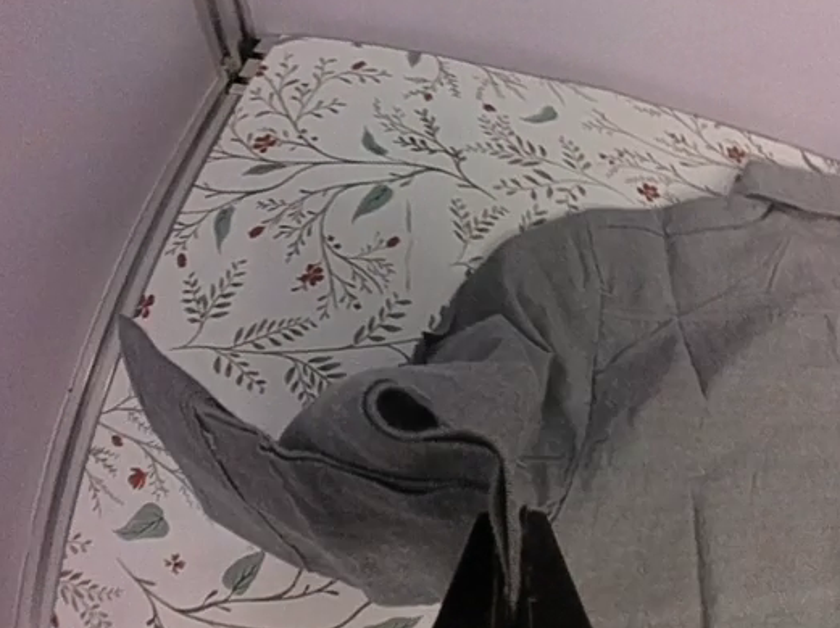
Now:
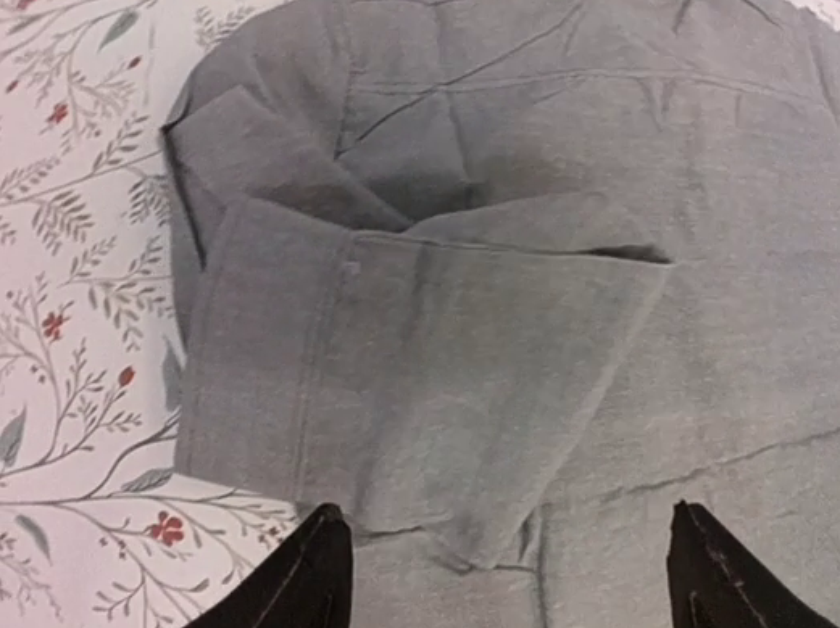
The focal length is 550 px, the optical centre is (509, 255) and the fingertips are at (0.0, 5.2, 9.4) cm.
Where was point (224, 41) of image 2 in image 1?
[487, 249]
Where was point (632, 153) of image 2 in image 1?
[817, 380]
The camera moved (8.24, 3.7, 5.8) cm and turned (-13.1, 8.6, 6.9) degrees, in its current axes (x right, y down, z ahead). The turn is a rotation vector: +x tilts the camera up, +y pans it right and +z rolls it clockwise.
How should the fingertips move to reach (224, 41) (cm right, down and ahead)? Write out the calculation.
In image 1: (487, 249)
Lens distortion: too large to triangulate
Depth by eye: about 24.6 cm
Right of the camera: about -14.8 cm
Down from the camera: about -11.2 cm
Offset = (right, down, depth) - fingertips = (-14.8, -11.2, 24.6) - (0.0, 5.2, 9.4) = (-14.8, -16.4, 15.2) cm
Between the fingers? no
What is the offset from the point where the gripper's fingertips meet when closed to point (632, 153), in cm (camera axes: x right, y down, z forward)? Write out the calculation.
In image 1: (817, 380)
Lens distortion: too large to triangulate
Depth by eye: about 28.8 cm
Right of the camera: about 6.6 cm
Down from the camera: about -5.5 cm
Offset = (right, down, depth) - fingertips = (6.6, -5.5, 28.8) - (0.0, 5.2, 9.4) = (6.6, -10.7, 19.4) cm
Between the fingers? no
